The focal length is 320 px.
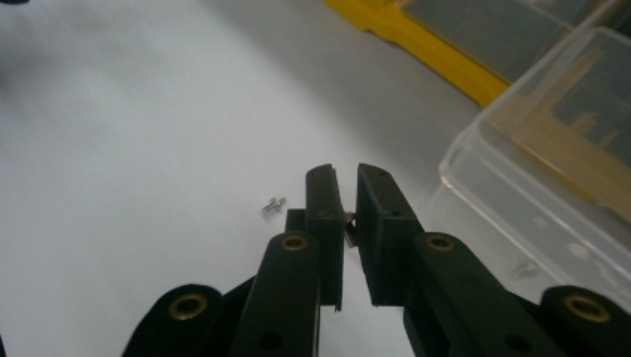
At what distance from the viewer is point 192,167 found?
8.72 inches

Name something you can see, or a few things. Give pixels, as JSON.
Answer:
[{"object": "clear plastic drawer", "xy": [549, 149]}, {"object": "small screw", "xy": [350, 223]}]

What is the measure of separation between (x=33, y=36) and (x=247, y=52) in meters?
0.203

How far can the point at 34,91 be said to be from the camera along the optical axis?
26.3 cm

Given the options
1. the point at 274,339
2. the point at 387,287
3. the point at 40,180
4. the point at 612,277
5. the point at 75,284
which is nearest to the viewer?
the point at 274,339

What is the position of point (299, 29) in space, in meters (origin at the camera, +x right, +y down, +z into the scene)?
(-0.012, -0.124, 0.268)

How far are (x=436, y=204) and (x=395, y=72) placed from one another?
0.105m

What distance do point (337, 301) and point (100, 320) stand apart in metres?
0.172

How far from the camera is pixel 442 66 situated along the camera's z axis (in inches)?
8.51

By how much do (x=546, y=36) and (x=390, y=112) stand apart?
0.309ft

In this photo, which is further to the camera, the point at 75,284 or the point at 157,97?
the point at 157,97

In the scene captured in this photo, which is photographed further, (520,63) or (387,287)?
(520,63)

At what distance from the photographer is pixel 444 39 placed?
8.43 inches

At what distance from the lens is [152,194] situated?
0.706 ft

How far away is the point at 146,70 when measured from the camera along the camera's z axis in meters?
0.263

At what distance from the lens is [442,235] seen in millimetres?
75

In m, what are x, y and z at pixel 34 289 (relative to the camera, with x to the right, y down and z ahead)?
(-0.170, 0.068, 0.195)

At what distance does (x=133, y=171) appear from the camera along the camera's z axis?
0.224 m
